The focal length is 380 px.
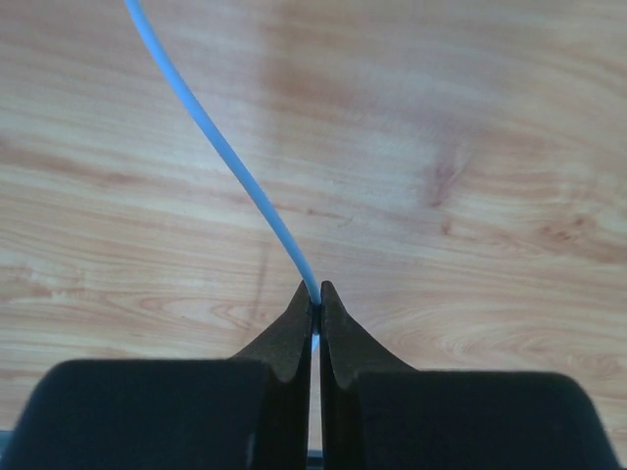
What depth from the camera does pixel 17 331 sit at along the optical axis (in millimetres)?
238

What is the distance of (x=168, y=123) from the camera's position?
0.168 meters

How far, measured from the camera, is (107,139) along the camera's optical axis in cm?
17.0

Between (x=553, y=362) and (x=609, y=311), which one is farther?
(x=553, y=362)

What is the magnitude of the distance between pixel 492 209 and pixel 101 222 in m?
0.206

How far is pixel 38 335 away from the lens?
0.792ft

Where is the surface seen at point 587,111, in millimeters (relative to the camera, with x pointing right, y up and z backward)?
(125, 59, -177)

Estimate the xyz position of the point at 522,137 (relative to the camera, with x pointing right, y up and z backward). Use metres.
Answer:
(0.098, 0.048, -0.183)

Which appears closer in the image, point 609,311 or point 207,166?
point 207,166

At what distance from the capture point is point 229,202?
193 mm

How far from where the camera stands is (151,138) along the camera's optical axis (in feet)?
0.561

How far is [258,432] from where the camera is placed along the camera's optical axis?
0.033 m

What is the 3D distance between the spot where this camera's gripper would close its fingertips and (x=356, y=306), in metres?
0.101

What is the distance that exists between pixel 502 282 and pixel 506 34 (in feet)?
0.478

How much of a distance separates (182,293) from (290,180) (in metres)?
0.099

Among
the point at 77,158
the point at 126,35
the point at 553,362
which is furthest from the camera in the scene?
the point at 553,362

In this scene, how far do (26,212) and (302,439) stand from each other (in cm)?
19.7

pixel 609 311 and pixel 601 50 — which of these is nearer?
pixel 601 50

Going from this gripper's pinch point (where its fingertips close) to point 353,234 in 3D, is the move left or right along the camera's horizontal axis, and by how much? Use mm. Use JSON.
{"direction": "right", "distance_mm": 19}

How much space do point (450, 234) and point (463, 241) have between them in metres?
0.011

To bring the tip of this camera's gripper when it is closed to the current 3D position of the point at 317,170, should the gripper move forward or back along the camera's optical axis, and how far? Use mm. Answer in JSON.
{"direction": "forward", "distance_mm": 37}

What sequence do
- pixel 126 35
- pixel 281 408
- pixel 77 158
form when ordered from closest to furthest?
pixel 281 408
pixel 126 35
pixel 77 158

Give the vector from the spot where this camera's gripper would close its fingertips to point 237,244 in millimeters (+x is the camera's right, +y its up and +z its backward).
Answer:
(-44, 17, -60)

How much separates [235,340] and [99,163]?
138 mm

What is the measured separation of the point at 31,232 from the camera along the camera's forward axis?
196 mm

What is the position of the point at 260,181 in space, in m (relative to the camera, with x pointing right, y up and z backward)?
(-0.029, 0.028, -0.188)

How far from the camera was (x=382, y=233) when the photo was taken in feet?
0.694
